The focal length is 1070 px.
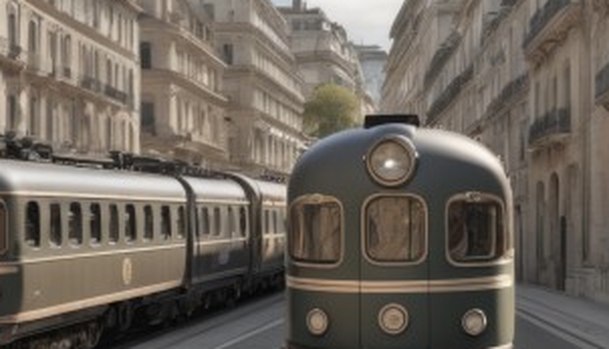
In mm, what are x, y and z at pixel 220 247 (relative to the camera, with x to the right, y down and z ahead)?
(-2167, 1879, 27498)

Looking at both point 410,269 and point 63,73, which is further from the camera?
point 63,73

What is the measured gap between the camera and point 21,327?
1574 centimetres

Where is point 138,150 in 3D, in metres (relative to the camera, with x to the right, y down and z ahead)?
(-9.01, -1.31, 57.20)

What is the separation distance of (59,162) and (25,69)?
2232 cm

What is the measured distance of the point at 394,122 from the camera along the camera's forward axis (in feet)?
40.5

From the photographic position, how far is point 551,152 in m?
45.4

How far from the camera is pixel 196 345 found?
2097 cm

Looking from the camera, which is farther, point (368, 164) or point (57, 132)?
point (57, 132)

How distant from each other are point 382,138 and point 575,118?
30.3 metres

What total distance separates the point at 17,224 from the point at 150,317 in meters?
8.26

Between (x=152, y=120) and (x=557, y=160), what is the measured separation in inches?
1090

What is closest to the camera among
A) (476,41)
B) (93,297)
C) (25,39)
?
(93,297)

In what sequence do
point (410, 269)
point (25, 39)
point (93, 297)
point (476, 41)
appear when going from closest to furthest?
point (410, 269), point (93, 297), point (25, 39), point (476, 41)

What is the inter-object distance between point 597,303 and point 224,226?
14444mm

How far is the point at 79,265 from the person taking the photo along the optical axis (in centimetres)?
1788

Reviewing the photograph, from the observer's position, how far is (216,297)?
93.9ft

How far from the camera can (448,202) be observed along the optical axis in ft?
37.0

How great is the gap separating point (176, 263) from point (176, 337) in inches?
72.7

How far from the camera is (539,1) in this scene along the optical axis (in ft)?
155

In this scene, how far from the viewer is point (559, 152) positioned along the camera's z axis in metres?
44.0

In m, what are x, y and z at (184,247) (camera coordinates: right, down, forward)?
(-2.76, 1.67, 24.38)
